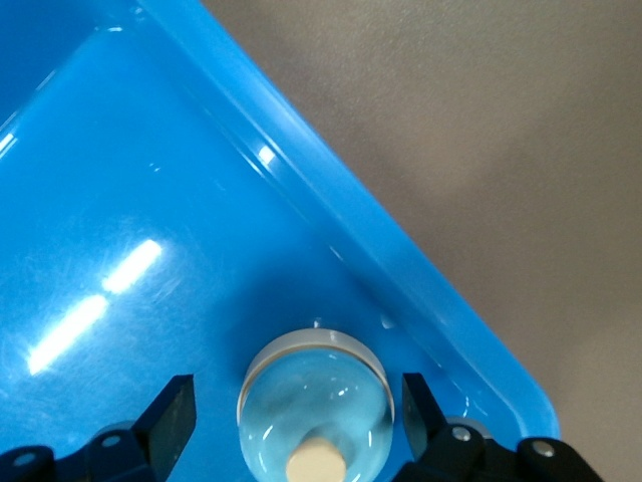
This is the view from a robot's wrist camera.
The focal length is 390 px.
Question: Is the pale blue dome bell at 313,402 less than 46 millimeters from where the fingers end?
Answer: yep

